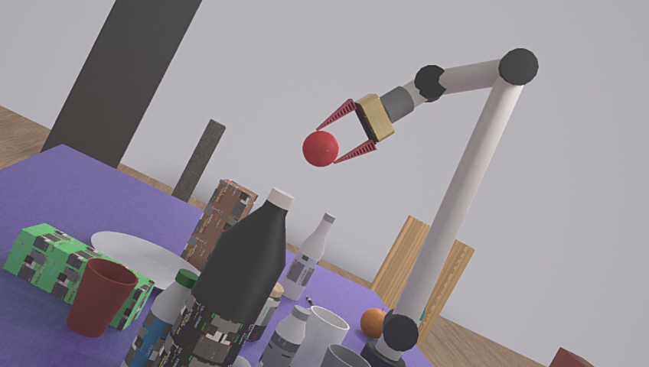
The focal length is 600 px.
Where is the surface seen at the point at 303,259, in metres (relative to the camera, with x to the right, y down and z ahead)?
(-0.052, 0.190, 1.485)

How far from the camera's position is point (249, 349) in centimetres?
106.0

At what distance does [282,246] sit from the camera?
716 mm

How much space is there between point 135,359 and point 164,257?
510 millimetres

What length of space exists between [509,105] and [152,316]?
86.9 cm

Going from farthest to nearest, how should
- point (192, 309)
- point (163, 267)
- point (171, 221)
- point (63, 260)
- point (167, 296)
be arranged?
point (171, 221), point (163, 267), point (63, 260), point (167, 296), point (192, 309)

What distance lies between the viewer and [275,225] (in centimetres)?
70.7

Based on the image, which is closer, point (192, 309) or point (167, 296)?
point (192, 309)

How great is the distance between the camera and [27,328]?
0.762 m

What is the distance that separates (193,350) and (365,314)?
0.877 meters

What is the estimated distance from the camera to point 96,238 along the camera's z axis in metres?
1.142

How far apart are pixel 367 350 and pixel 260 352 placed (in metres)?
0.328

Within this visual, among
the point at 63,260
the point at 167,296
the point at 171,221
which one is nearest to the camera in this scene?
the point at 167,296

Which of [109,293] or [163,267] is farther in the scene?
[163,267]

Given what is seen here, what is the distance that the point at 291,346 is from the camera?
3.193 feet

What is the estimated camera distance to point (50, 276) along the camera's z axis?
0.879 meters

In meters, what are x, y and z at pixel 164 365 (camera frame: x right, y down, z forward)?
(-0.190, 0.216, 0.706)

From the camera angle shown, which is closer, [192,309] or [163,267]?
[192,309]

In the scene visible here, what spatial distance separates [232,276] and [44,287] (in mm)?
365

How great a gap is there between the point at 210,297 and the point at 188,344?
6.2 cm

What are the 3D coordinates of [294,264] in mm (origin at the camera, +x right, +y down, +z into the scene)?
(-76, 205, 1495)

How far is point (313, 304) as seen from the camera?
1.523 metres

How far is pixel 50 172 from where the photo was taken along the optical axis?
147.8cm
